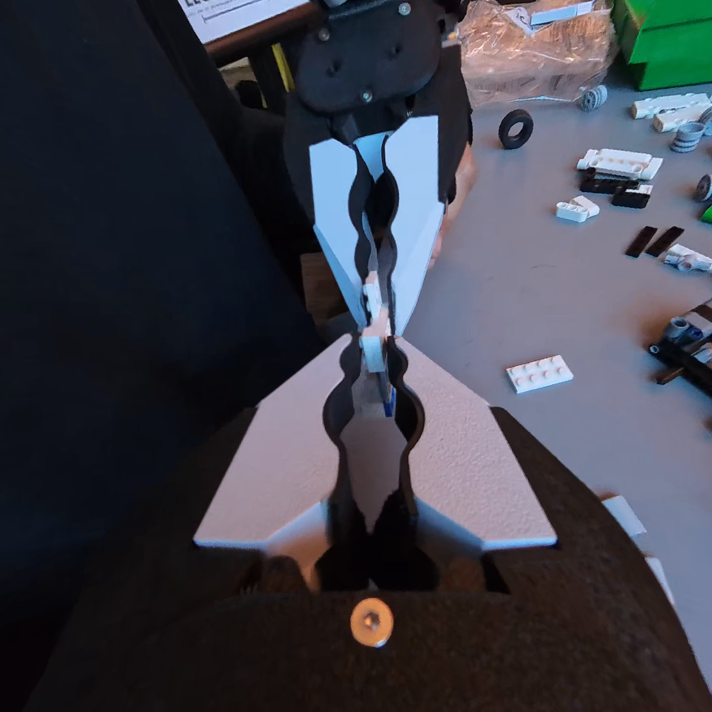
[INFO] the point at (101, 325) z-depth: 18.8 cm.
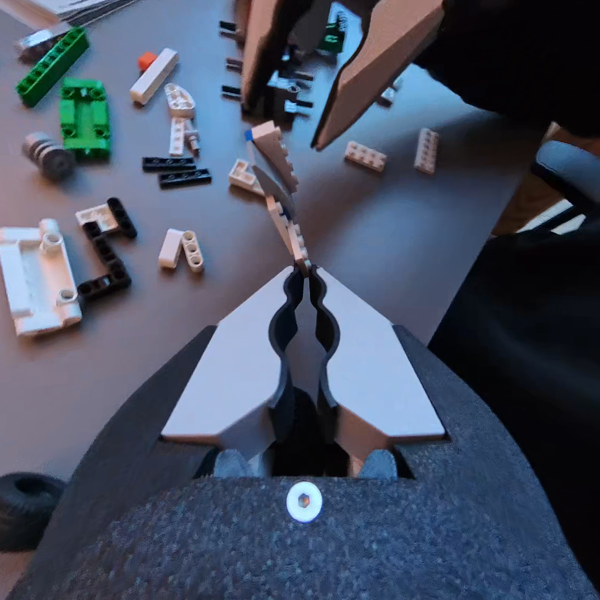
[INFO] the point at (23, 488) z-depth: 11.4 cm.
